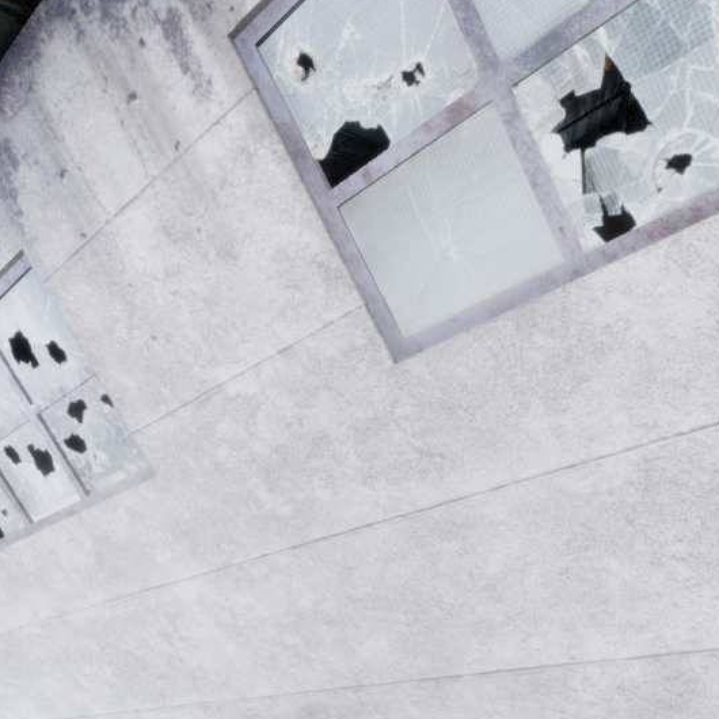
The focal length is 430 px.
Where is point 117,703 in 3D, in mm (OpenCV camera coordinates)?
(-2752, 3948, 4973)

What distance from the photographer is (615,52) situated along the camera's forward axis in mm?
5883

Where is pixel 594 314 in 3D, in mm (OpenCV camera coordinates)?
(1222, -231, 2178)

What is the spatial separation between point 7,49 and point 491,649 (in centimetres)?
531

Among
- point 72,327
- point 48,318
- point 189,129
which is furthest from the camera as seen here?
point 48,318

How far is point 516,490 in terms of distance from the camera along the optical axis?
2555 millimetres

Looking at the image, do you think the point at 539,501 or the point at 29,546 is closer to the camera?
the point at 539,501

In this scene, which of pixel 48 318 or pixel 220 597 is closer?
pixel 220 597

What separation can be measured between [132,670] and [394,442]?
4.30 metres

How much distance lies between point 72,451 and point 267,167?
31.8 ft

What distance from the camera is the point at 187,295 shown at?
125 inches

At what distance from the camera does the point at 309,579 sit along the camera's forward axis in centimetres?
338

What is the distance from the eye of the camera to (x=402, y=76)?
6.87 m

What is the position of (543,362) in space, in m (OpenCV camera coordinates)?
(1.02, 0.02, 2.33)

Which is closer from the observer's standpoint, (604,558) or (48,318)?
(604,558)

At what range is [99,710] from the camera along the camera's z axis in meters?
5.16

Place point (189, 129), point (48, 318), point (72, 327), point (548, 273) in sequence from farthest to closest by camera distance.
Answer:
1. point (48, 318)
2. point (72, 327)
3. point (189, 129)
4. point (548, 273)

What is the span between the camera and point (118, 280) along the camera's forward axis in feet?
11.1

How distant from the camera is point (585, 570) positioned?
2.50 meters

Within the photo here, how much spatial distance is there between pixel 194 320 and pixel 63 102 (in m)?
1.68

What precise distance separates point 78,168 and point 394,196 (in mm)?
11089

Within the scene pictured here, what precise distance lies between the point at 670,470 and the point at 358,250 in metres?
2.14

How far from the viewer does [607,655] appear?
2.57m
